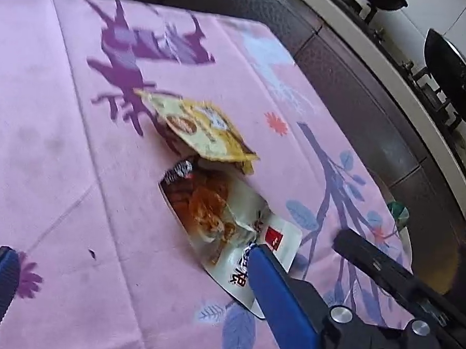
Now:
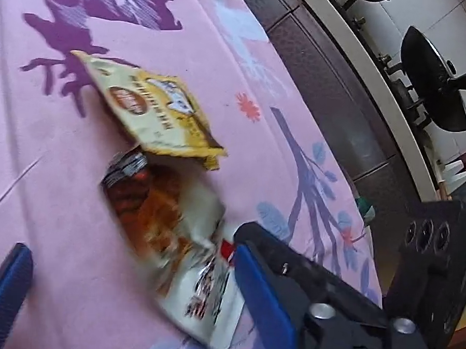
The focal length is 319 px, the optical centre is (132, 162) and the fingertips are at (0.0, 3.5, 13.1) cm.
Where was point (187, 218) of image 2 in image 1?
[232, 209]
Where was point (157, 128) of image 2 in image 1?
[207, 142]
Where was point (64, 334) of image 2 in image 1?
[132, 291]
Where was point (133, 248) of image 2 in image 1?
[185, 228]
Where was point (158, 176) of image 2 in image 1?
[211, 177]
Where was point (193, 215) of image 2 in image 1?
[238, 206]
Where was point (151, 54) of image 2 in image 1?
[190, 85]
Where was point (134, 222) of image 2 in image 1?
[185, 209]
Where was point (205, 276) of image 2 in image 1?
[247, 253]
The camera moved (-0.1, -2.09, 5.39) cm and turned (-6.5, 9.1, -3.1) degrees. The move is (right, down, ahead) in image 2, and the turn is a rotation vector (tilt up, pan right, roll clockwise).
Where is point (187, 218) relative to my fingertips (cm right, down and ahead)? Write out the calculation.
In image 1: (232, 209)
Lens distortion: small
Corrected for the turn = (232, 209) rotated by (6.5, -9.1, 3.1) degrees = (176, 175)
Shift in y = 175 − 218 = -43 px
Pixels from centre = 175 − 162 = 13 px
Depth = (focal length × move down − pixels from centre × move ahead) ÷ shift = (319 × (-2.09) − 13 × 5.39) ÷ (-43) = (-666.71 − 70.07) ÷ (-43) = -736.78 ÷ (-43) = 17.1 cm
Right of the camera = (x − centre x) × depth ÷ focal length = (187 − 132) × 17.1 ÷ 319 = 2.9 cm
Down from the camera = (y − centre y) × depth ÷ focal length = (218 − 162) × 17.1 ÷ 319 = 3.0 cm
Offset = (right, down, depth) − fingertips = (2.9, 3.0, 17.1) − (0.0, 3.5, 13.1) = (2.9, -0.5, 4.0) cm
Between the fingers? no
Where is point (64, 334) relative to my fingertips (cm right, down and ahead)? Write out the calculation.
In image 1: (132, 291)
Lens distortion: too large to triangulate
Depth by eye ≈ 11.8 cm
Right of the camera ≈ -2.9 cm
Down from the camera ≈ 7.2 cm
Offset = (right, down, depth) − fingertips = (-2.9, 7.2, 11.8) − (0.0, 3.5, 13.1) = (-2.9, 3.7, -1.3) cm
Between the fingers? no
